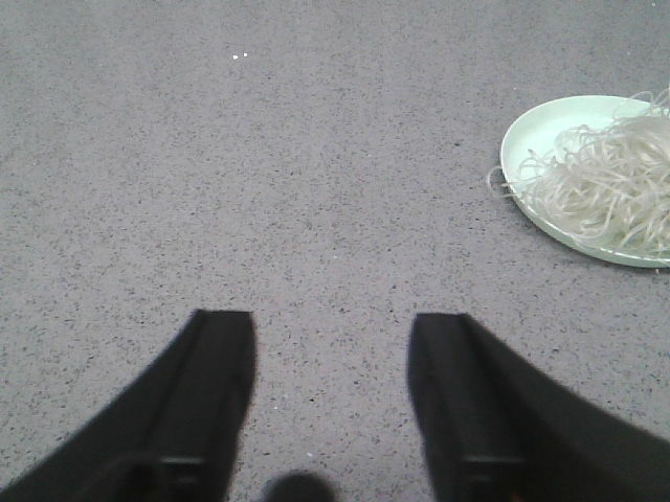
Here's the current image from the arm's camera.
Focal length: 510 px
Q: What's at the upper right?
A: A plate of thin, pale strands, like noodles.
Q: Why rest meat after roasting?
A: So it keeps more of its juices when cut.
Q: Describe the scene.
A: A pale plate heaped with thin, whitish strands sits on a speckled grey surface, partly cut off by the right edge of the photo. The blurry dark tips of a gripper show at the bottom. The rest of the surface is mostly empty.
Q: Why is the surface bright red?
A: It isn't red; it's speckled grey.
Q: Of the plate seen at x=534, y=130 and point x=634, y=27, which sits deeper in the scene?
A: Point x=634, y=27 is deeper.
